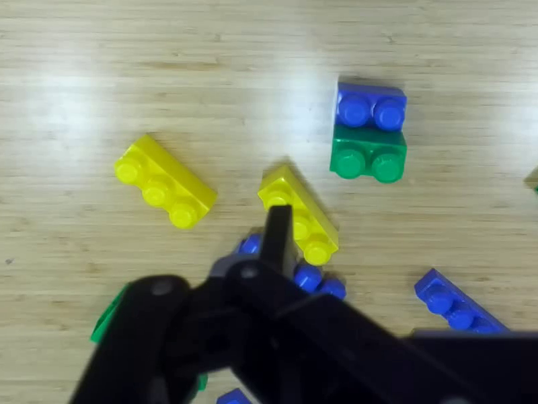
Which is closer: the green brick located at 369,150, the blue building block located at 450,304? the green brick
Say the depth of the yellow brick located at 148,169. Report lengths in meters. 0.460 m
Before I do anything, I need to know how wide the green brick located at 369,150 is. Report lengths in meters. 0.042 m
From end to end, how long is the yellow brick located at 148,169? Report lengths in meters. 0.093 m
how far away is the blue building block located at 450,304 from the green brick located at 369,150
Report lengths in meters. 0.214 m
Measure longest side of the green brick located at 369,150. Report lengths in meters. 0.060 m
